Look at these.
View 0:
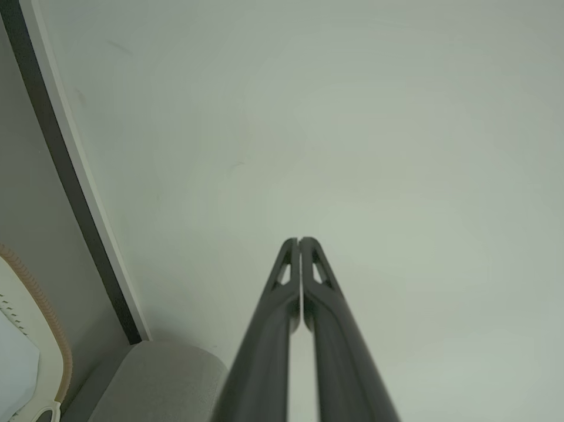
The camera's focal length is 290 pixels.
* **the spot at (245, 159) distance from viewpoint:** 57.1 centimetres
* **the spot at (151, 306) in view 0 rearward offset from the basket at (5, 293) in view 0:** 39.2 centimetres
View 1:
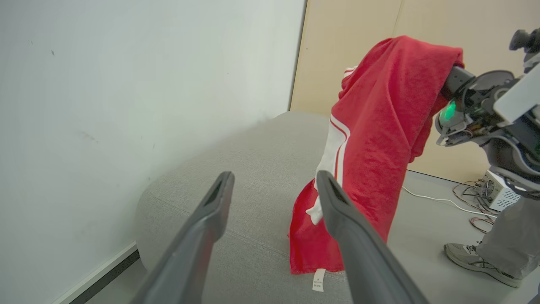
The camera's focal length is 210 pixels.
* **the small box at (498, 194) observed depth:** 109.9 centimetres
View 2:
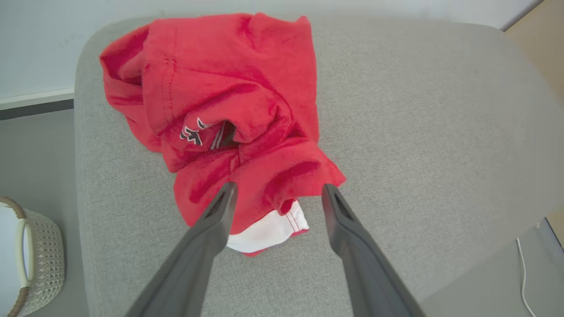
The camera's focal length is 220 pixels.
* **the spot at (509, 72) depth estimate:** 40.1 centimetres
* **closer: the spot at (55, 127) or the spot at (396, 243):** the spot at (396, 243)
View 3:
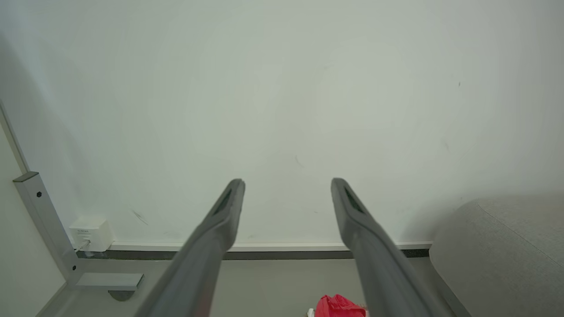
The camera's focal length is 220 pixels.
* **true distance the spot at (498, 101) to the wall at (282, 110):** 59.9 centimetres
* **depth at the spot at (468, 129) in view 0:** 51.5 centimetres
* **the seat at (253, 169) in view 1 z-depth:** 54.0 centimetres
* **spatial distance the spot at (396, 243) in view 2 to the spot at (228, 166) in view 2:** 20.4 centimetres
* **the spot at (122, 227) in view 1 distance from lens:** 58.6 centimetres
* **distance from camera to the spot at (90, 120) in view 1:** 43.7 centimetres
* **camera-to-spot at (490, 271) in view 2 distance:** 24.9 centimetres
